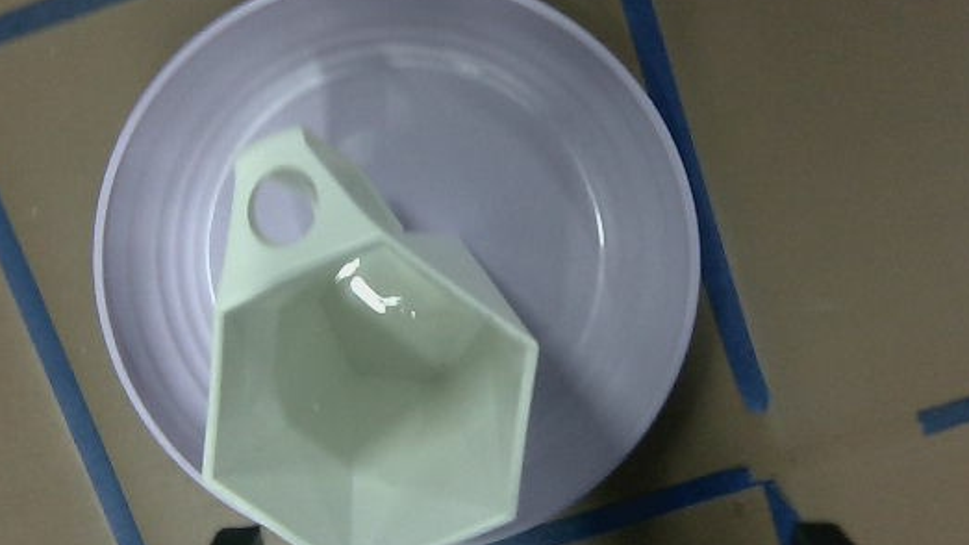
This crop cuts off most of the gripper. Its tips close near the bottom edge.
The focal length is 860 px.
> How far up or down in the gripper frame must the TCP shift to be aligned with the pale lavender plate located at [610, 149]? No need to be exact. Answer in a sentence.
Offset is 7 cm up.
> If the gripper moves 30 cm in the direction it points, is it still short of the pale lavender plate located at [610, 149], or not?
no
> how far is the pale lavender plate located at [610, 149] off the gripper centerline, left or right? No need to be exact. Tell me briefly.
Approximately 4 cm right.
